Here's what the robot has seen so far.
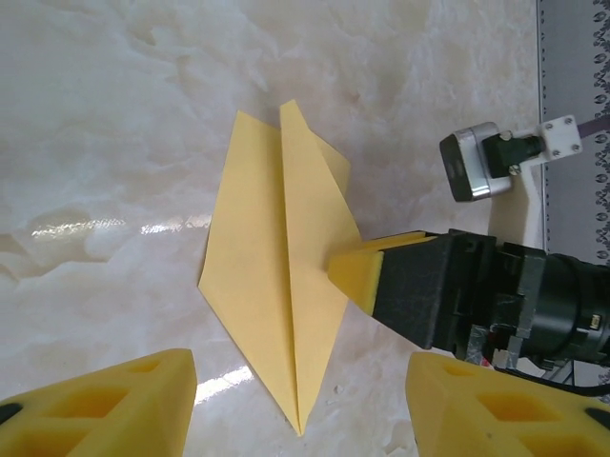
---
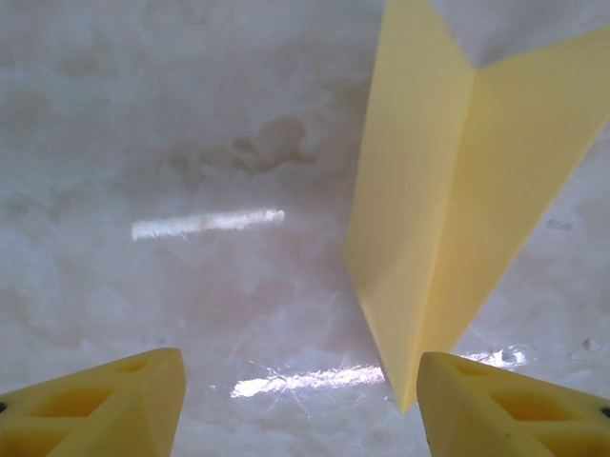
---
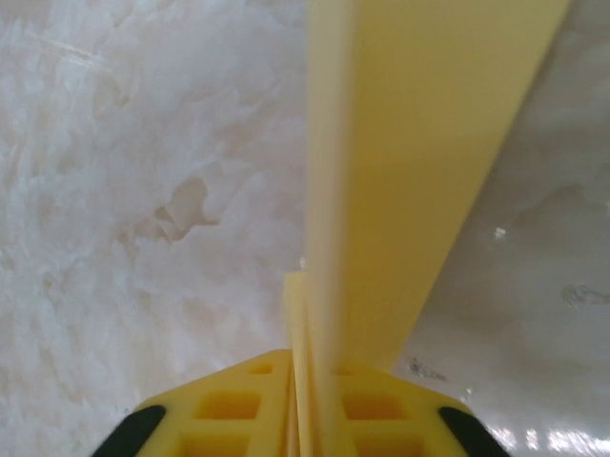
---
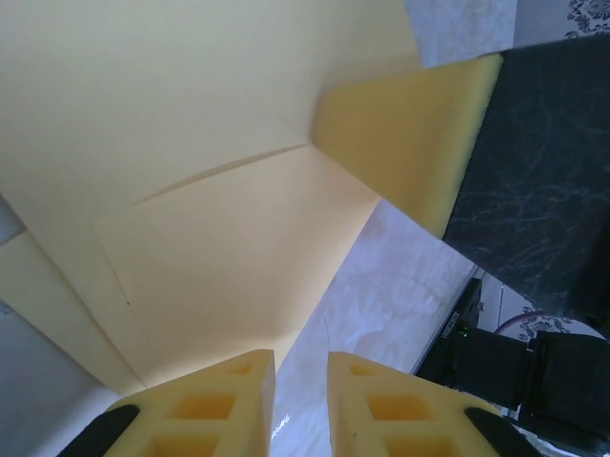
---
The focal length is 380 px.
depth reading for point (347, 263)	18.2 centimeters
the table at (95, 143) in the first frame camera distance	17.2 centimeters
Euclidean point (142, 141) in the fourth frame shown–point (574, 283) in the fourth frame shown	8.3 centimeters
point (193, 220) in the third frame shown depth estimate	18.2 centimeters
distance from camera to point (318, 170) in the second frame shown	20.6 centimeters
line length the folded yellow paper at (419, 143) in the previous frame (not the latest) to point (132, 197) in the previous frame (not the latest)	15.7 centimeters
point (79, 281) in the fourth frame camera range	8.1 centimeters
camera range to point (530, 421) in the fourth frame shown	28.4 centimeters
